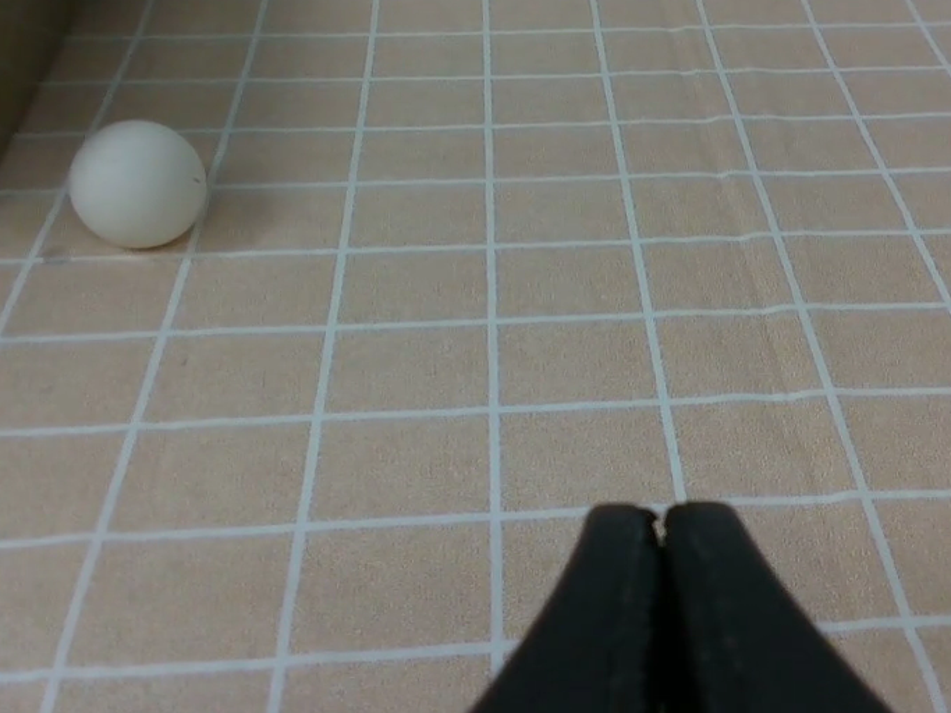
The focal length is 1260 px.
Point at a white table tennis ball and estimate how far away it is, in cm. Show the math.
Pixel: (137, 181)
Endpoints: (109, 242), (166, 127)
Size in pixels = √((166 - 109)² + (242 - 127)²) = 128 px
Physical size ≈ 4.0 cm
Depth = focal length × physical size / size in pixels = 1260 × 4.0 / 128 = 39.4 cm
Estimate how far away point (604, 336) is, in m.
0.379
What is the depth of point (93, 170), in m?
0.390
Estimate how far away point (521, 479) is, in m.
0.332
